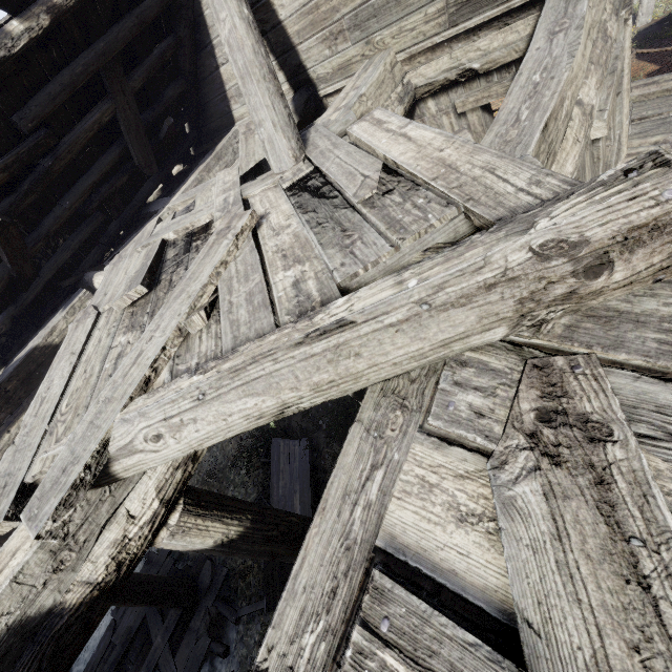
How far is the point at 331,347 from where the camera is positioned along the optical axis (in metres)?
1.44

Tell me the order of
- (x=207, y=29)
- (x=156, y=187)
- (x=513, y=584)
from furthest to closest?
(x=156, y=187), (x=207, y=29), (x=513, y=584)

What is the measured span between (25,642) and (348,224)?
12.3 feet

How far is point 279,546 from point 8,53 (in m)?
6.52

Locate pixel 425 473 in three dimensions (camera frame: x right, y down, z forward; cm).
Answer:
(35, 54, 132)

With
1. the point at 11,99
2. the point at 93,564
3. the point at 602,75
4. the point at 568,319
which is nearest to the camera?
the point at 568,319

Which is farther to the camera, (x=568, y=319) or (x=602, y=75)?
(x=602, y=75)

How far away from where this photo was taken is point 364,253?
6.48 feet

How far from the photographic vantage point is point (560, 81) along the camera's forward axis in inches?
98.9

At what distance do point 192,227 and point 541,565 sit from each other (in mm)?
4325

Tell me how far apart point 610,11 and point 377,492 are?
5.12 metres

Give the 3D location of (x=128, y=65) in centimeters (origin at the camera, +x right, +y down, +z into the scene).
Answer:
(-347, -452, 562)

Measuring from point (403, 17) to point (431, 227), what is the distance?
15.1 ft

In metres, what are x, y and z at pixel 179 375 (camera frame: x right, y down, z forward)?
(-0.98, 0.25, 2.10)

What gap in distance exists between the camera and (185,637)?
26.1ft

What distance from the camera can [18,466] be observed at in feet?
7.59

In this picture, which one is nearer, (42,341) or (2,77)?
(2,77)

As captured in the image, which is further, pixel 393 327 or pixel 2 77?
pixel 2 77

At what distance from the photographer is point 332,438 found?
8.11 m

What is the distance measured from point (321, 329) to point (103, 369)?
7.21 feet

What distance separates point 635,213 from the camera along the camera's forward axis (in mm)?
1070

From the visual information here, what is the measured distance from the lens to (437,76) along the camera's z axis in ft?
16.3

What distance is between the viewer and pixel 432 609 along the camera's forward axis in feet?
3.28
